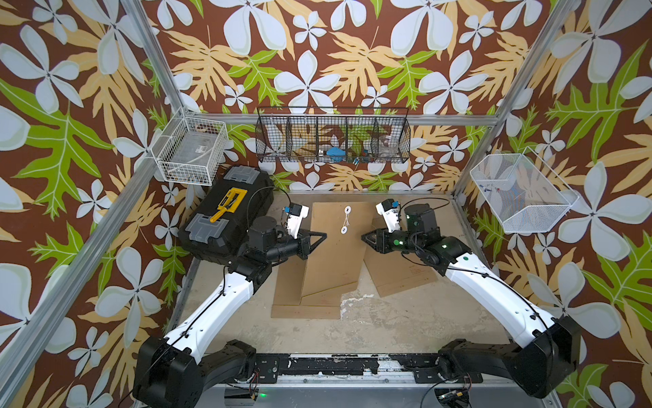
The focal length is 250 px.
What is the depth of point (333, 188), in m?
1.259
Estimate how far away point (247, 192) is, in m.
0.987
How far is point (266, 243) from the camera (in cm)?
57.6
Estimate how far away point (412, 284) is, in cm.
93.5
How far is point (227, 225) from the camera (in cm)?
87.7
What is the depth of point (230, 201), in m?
0.967
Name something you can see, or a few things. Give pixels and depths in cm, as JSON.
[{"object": "black yellow toolbox", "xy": [211, 233], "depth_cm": 85.7}]
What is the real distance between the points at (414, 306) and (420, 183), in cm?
61.9
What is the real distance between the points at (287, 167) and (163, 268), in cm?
63.4
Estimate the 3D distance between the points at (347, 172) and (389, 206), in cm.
53.0
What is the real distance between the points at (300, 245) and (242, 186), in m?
0.503
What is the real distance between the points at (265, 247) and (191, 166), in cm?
39.5
